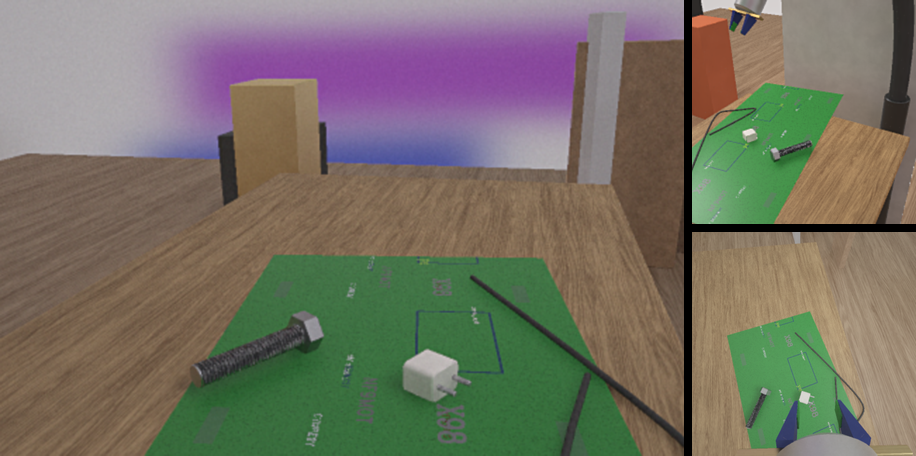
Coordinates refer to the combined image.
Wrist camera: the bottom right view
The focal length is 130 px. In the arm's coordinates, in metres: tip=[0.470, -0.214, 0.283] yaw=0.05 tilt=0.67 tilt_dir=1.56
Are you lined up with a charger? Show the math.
Charger: at (805, 397)
Spot straight below the gripper: (806, 398)
Offset right in the image ≈ -0.003 m
Offset up in the image ≈ 0.002 m
Image right, in the arm's axes = (cos(yaw), sin(yaw)) = (cos(0.05), sin(0.05)) = (0.999, 0.050)
Image up, in the arm's axes = (-sin(yaw), cos(yaw)) = (-0.050, 0.999)
Move = offset right * image right + offset up * image up = -0.003 * (0.999, 0.050) + 0.002 * (-0.050, 0.999) = (-0.003, 0.002) m
Goal = tip + move = (0.470, -0.214) + (-0.003, 0.002) = (0.467, -0.212) m
Length of the move = sqrt((-0.003)^2 + 0.002^2) = 0.004 m
Lined up (within 0.02 m)? 0.004 < 0.02, so yes
